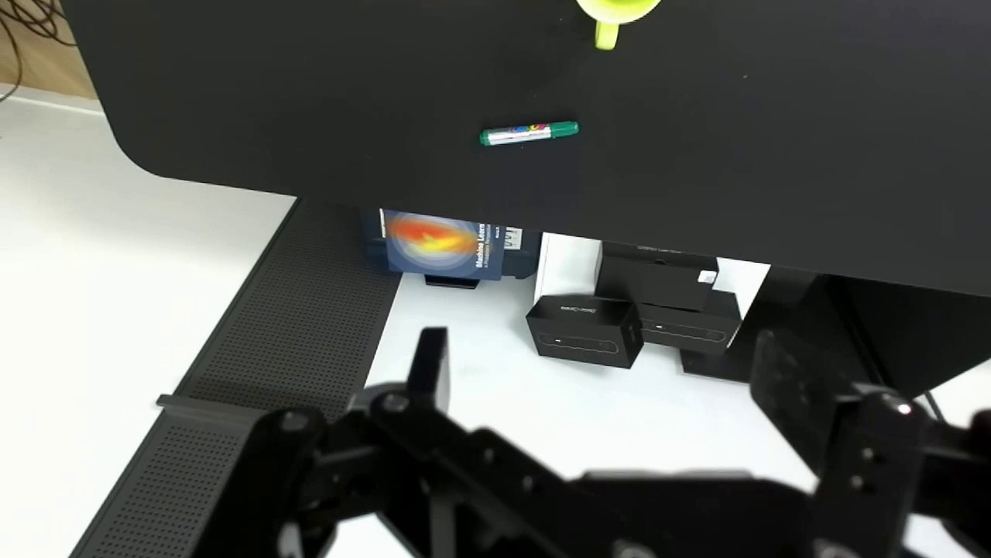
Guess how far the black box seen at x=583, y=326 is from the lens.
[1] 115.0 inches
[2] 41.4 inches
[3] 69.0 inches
2

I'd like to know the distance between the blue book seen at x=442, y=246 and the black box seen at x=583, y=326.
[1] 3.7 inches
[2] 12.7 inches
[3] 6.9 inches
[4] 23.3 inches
2

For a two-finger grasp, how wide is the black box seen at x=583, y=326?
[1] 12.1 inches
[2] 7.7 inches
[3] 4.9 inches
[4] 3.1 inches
3

